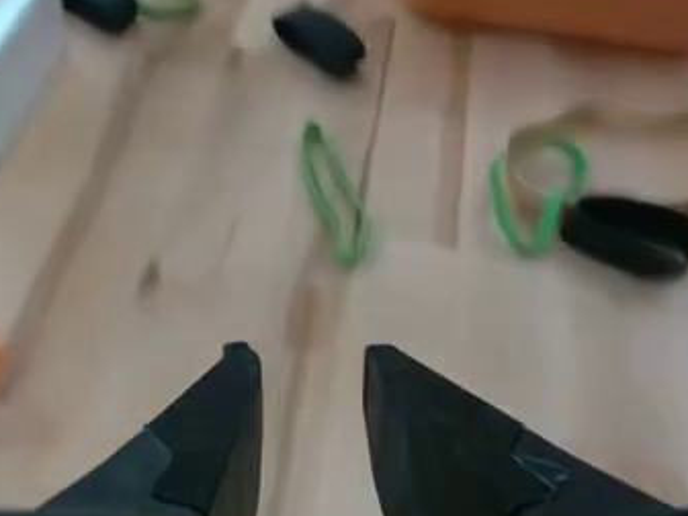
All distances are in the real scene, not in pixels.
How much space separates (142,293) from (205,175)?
0.228 feet

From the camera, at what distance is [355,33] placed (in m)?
0.350

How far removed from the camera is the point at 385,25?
384mm

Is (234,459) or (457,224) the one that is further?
(457,224)

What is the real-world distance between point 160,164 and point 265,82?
7.6 cm

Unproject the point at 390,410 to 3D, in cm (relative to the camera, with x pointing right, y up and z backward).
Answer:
(0.6, -2.0, -9.0)

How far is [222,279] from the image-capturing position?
0.279 m

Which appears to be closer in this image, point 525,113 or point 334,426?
point 334,426

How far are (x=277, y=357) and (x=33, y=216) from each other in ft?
0.427

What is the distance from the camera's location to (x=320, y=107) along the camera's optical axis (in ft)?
1.124

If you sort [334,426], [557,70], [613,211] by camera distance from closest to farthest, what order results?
[334,426], [613,211], [557,70]

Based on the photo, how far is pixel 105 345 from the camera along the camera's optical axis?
25.6cm

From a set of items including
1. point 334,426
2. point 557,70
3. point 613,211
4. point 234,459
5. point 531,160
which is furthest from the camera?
point 557,70

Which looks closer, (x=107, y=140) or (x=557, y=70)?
(x=107, y=140)

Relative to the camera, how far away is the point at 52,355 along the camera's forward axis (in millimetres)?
251

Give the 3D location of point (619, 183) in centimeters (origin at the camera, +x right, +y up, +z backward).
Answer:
(12.8, 3.5, -33.3)

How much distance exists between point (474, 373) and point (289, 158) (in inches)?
5.17

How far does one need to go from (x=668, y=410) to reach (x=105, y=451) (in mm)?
213

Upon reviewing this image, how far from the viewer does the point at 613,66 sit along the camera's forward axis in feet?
1.254

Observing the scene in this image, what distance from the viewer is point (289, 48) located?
1.190ft

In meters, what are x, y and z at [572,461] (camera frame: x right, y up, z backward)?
(0.023, -0.021, -0.071)

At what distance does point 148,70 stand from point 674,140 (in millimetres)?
271

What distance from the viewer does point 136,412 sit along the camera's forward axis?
0.243 meters
